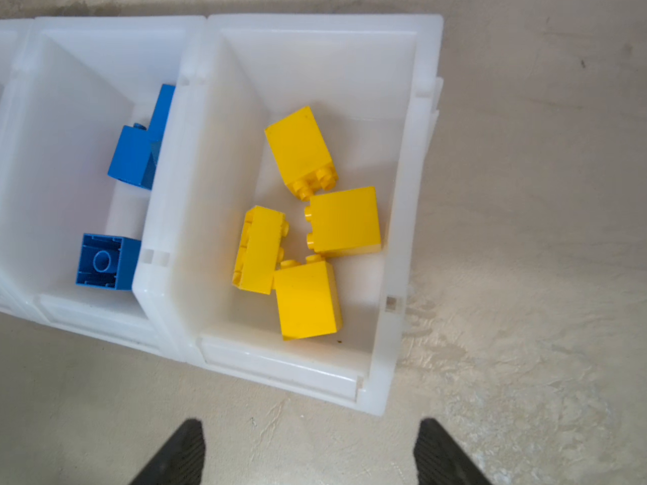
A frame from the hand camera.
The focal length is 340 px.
Query: If the arm was aimed at the blue lego at pixel 109,252 but stopped at the yellow lego at pixel 297,144, on which side of its target did it miss, right or left?
Result: Right
Query: Should someone behind the camera, looking the same way, grab the blue lego at pixel 109,252 with their right or left hand to avoid reaching across their body?
Result: Left
